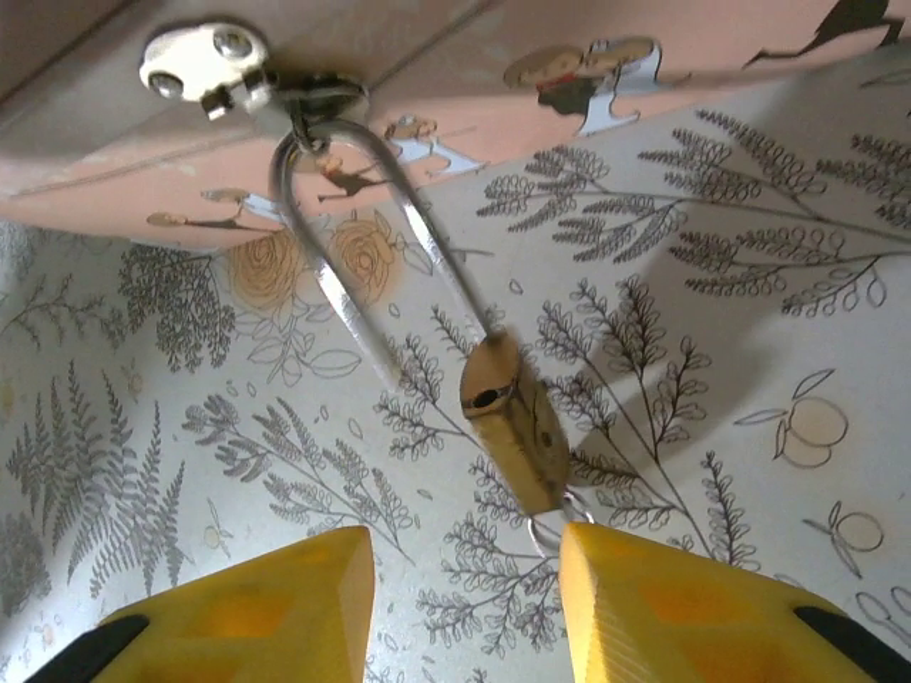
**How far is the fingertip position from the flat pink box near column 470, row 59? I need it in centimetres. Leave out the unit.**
8.3

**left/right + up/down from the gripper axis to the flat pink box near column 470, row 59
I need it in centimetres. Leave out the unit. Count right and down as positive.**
[0.1, -7.5]

